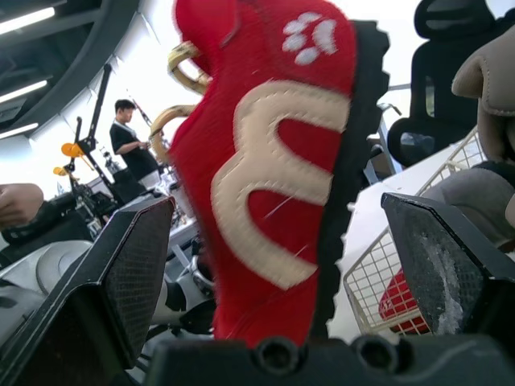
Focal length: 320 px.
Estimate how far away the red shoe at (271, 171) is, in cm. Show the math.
Physical span ≈ 6.4 cm
Edges: (177, 168), (359, 175)
Apparent span = √((359 - 177)² + (175 - 168)²) = 182 px
Distance from the camera = focal length · physical span / apparent span = 320 · 6.4 / 182 = 11.3 cm
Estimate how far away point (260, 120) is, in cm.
10.8
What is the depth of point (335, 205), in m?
0.112
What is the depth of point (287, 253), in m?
0.112
